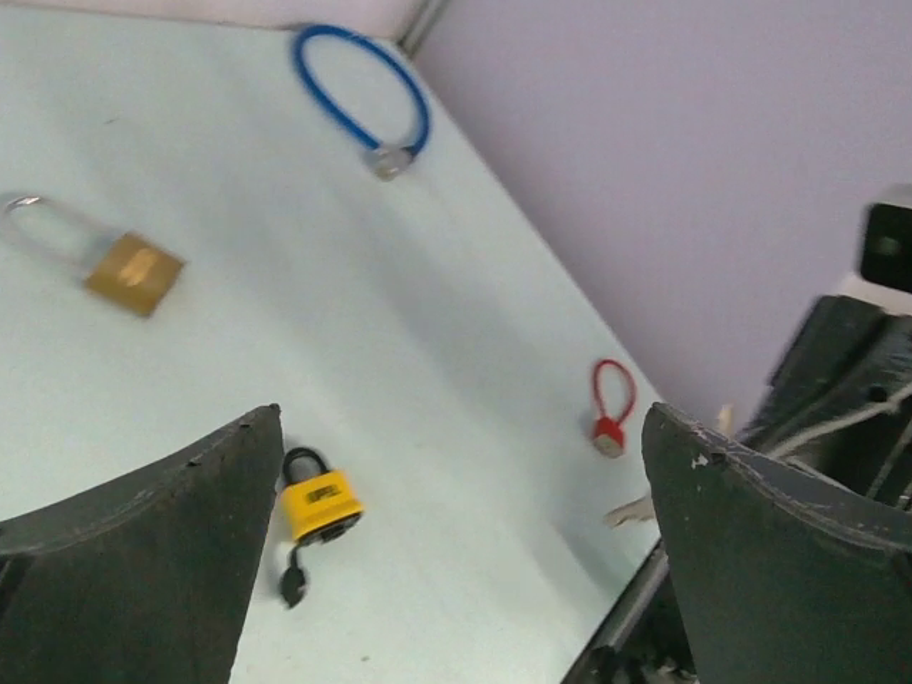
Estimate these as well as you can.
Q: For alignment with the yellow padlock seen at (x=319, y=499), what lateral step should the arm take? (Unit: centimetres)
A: 9.7 centimetres to the left
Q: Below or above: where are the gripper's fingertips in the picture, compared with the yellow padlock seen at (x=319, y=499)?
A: above
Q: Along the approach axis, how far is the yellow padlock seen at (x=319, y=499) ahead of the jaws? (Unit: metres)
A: around 0.102 metres
